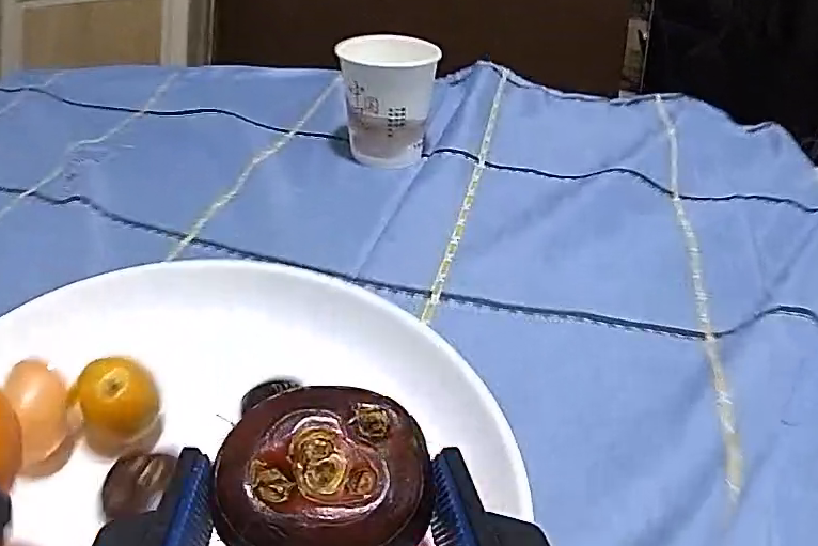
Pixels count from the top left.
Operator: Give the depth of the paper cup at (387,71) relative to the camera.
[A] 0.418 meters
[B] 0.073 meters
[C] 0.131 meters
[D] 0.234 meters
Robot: A
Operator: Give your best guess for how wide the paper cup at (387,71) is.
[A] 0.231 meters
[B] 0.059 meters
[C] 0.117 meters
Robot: B
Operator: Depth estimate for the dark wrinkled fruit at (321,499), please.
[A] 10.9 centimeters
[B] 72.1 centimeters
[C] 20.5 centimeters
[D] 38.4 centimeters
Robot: A
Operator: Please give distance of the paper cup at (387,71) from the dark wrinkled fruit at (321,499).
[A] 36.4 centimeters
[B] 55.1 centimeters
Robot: A
